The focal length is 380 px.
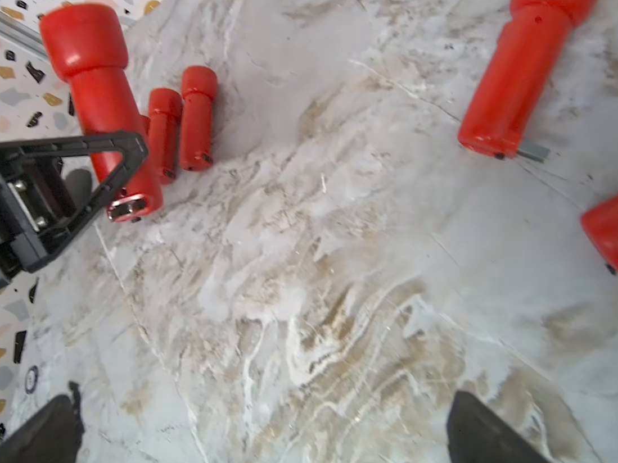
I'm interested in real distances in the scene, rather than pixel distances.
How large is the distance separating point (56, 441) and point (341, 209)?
0.274 metres

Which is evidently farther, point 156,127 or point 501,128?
point 156,127

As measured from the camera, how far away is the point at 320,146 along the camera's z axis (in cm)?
36.2

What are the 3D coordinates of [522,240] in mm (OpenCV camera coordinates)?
(133, 4, 261)

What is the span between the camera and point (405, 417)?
27.6 centimetres

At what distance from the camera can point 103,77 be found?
203 mm

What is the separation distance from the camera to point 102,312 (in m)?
0.514

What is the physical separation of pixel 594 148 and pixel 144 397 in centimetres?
46.0

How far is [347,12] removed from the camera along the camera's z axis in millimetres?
377

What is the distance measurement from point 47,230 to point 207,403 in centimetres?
24.8

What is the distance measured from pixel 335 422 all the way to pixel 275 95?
0.991 ft

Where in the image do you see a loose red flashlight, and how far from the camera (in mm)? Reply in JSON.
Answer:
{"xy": [530, 51], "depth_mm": 246}

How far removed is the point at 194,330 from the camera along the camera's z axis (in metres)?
0.405

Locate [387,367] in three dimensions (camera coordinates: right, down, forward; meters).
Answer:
(0.053, 0.089, 0.290)

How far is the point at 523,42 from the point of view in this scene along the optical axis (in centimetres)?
24.8

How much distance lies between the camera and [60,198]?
0.235 meters

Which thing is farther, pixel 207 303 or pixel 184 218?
pixel 184 218

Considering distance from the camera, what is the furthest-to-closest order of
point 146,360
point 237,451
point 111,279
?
point 111,279 > point 146,360 > point 237,451

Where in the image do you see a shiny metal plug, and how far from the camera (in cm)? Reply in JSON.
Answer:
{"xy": [127, 210], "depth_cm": 21.8}
